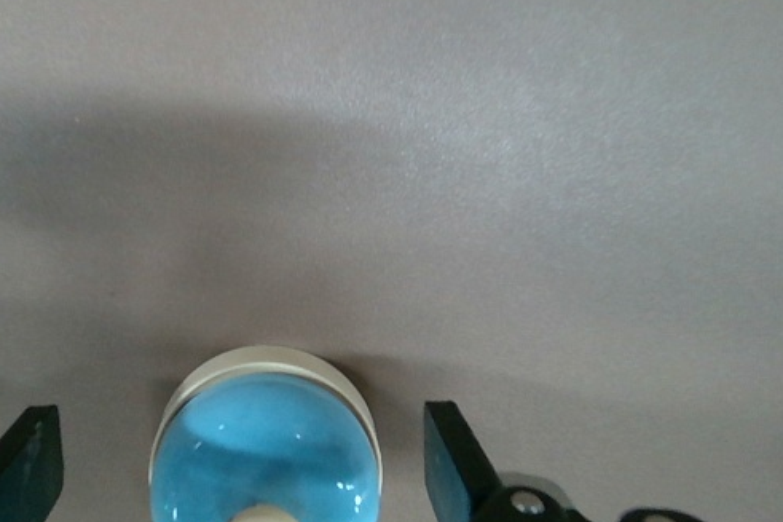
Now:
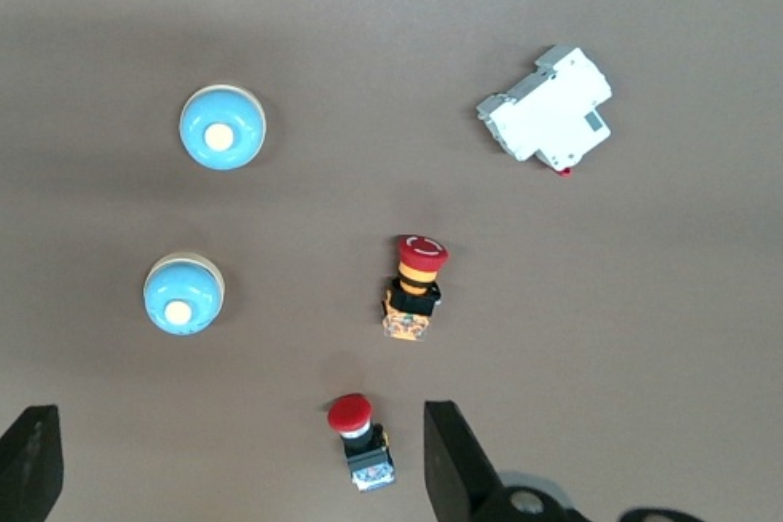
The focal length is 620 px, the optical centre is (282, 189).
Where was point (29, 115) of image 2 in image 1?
out of view
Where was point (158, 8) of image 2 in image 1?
[121, 141]
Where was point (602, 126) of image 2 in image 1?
out of view
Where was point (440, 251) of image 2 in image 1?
out of view
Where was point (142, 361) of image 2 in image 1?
out of view
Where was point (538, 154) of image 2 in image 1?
out of view
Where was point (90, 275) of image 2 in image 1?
out of view
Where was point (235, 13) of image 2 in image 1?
[321, 173]
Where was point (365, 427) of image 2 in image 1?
out of view
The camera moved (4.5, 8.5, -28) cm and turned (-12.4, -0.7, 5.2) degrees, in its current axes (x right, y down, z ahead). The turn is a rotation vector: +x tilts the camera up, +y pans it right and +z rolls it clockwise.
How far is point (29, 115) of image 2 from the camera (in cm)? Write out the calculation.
Match in image 1: out of view, so can't triangulate
Depth ≈ 46.8 cm
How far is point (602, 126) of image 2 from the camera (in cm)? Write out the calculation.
Match in image 1: out of view, so can't triangulate
Depth ≈ 42.7 cm
